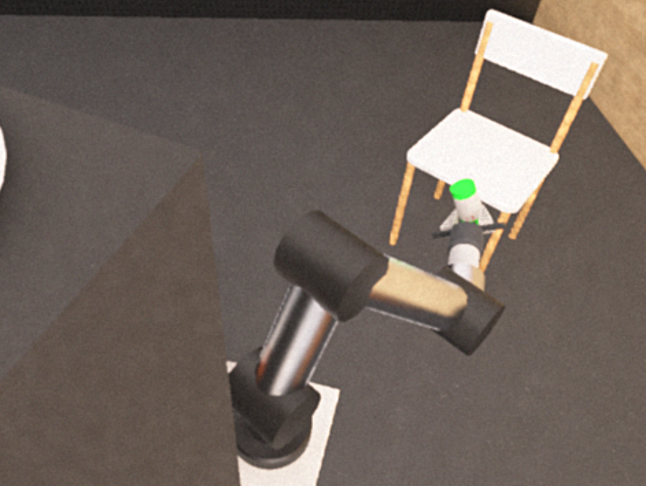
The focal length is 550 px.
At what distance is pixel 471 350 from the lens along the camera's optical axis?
831 mm

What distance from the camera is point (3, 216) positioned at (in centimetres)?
30.7

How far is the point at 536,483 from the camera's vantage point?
5.493 feet

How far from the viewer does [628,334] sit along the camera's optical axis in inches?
82.31

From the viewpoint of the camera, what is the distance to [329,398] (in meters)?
0.91

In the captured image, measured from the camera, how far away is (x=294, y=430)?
30.37 inches

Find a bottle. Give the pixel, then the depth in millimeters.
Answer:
(467,199), 995 millimeters

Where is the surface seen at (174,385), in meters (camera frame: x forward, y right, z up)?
(0.432, -0.116, -0.112)

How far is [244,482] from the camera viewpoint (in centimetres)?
80.7

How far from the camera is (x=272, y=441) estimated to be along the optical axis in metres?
0.73

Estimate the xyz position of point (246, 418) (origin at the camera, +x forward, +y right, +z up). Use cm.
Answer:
(75.3, -10.6, -24.1)

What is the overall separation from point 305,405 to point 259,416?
0.205 ft

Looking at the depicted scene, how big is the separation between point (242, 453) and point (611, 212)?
232.7 cm
